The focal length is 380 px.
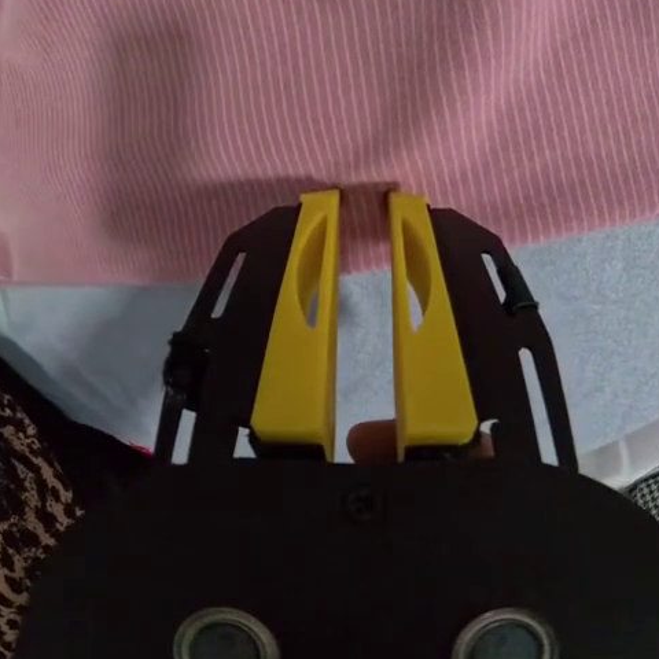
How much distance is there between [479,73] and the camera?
12.2 cm

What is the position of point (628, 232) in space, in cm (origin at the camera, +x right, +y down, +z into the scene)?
(16.3, -4.3, 16.4)

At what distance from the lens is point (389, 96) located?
14.0 cm

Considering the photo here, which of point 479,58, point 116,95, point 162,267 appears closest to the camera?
point 479,58

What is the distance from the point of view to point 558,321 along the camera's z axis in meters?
0.205

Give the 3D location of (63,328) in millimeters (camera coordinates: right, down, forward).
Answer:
(-252, 15, 323)

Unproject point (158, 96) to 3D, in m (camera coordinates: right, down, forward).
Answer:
(-0.095, -0.115, 0.165)

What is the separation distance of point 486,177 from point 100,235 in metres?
0.244

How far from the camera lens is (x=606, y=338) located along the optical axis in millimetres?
205

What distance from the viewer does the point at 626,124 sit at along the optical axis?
0.395 feet

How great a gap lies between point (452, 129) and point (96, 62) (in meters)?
0.200

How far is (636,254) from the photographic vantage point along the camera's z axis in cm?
17.0

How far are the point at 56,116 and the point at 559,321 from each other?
1.118 feet

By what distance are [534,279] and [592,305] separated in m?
0.045

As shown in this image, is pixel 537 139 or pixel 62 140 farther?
pixel 62 140

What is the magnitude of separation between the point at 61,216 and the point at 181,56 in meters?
0.158

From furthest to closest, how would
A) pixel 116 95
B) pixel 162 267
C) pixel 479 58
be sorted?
pixel 162 267 > pixel 116 95 > pixel 479 58

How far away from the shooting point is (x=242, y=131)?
0.167m

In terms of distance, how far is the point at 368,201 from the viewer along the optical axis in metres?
0.172

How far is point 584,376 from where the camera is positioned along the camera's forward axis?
0.742 feet

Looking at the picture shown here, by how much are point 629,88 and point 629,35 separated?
0.082ft

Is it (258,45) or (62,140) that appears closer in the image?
(258,45)

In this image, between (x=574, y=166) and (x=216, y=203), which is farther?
(x=216, y=203)
